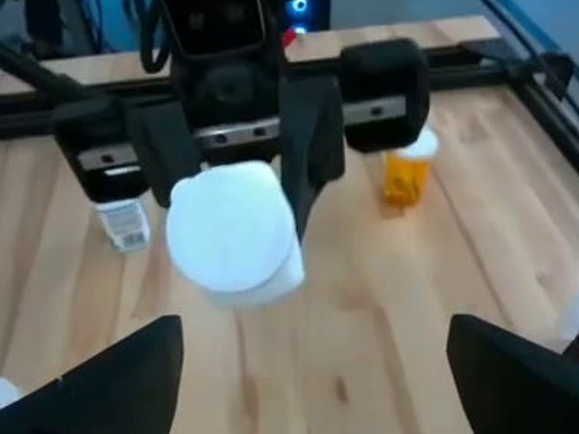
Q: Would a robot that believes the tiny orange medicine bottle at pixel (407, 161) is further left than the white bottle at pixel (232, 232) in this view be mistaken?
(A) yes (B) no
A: (A) yes
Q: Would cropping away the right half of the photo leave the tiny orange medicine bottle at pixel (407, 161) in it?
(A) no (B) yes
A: (A) no
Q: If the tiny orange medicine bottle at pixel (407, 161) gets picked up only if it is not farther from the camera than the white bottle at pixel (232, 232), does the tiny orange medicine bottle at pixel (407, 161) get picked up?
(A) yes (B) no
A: (B) no
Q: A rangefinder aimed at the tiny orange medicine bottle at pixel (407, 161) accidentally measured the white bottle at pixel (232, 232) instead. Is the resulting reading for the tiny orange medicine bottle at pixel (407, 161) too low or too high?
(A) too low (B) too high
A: (A) too low
